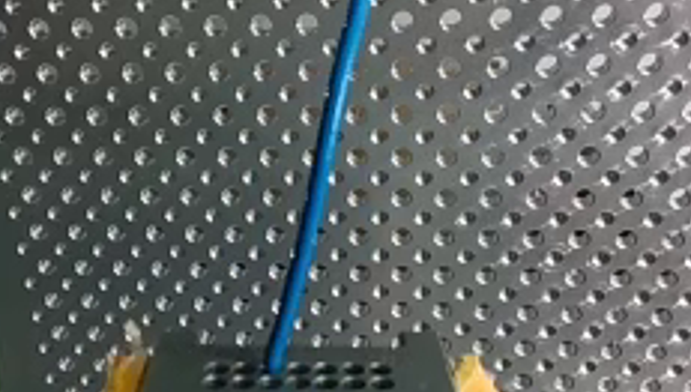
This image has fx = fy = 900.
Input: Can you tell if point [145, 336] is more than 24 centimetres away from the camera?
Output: yes
